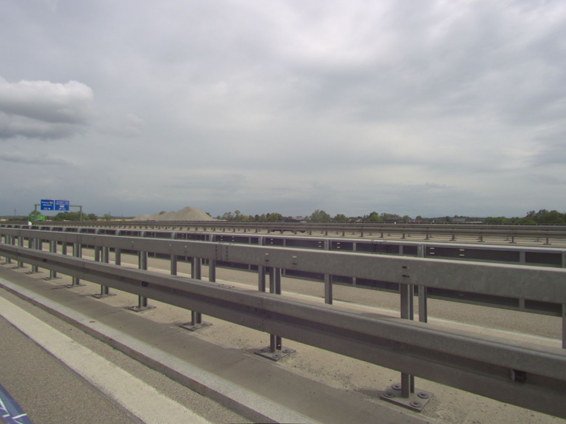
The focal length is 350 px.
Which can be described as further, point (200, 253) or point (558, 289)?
point (200, 253)

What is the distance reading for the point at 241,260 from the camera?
1260 centimetres

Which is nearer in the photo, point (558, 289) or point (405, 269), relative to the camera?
point (558, 289)

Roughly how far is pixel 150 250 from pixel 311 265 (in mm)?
9230

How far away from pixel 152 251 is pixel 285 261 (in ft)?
24.8

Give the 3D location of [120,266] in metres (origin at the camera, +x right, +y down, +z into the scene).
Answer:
(-4.92, 1.62, 10.50)

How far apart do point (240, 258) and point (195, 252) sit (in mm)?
3310

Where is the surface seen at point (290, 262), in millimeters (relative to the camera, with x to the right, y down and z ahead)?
(261, 1676, 12032)

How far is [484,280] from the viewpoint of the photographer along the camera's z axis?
8378mm

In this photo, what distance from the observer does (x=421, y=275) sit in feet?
30.1

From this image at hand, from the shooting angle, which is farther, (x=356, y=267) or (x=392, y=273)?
(x=356, y=267)

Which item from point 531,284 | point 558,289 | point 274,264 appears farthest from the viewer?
point 274,264

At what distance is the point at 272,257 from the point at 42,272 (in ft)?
23.9

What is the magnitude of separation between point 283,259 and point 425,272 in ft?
15.7

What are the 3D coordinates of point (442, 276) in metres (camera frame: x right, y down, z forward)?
(3.98, 1.58, 8.96)

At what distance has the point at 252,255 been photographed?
1422 cm

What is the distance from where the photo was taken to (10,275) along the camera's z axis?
856cm

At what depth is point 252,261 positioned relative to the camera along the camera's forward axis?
1227cm

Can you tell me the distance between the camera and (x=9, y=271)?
918 centimetres

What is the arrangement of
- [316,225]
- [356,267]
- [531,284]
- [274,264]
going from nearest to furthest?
[531,284], [356,267], [274,264], [316,225]

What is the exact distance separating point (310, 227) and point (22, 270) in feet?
59.6

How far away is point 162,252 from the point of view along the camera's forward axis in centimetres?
1578

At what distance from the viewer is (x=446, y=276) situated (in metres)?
9.00
